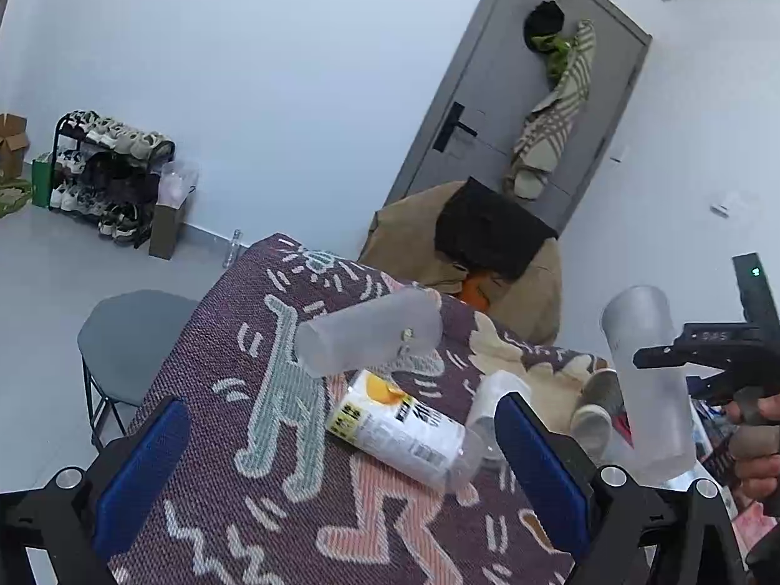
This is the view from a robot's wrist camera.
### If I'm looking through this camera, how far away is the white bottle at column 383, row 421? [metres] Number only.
0.288

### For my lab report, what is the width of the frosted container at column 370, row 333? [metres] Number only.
0.067

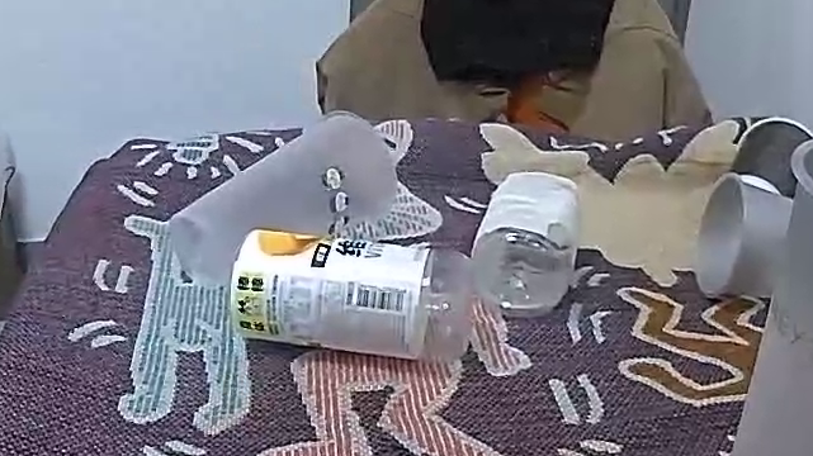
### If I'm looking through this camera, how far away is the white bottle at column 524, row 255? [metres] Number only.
0.474

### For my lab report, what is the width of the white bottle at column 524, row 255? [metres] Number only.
0.061

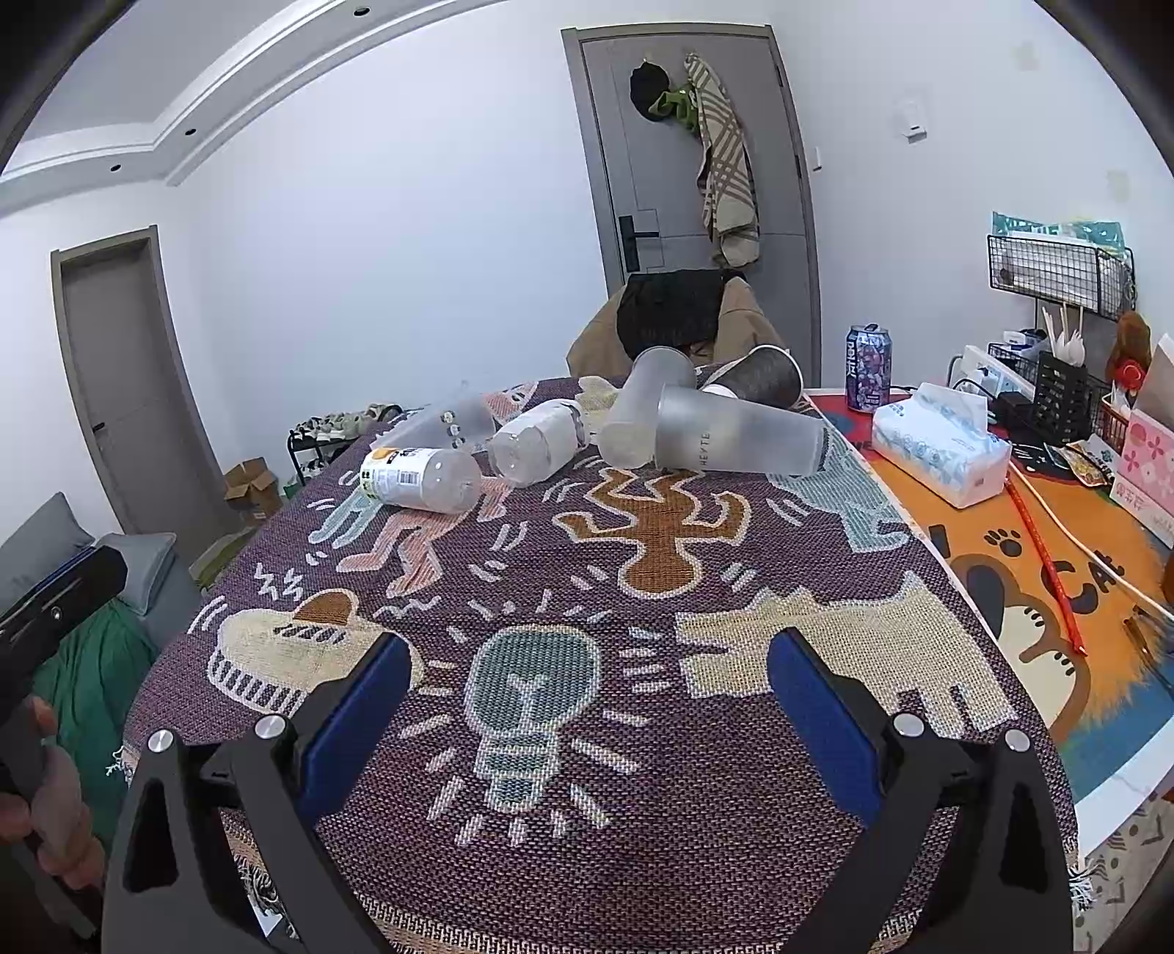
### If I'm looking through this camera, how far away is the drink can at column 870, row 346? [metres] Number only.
0.460

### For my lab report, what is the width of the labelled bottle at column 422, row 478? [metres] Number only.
0.059

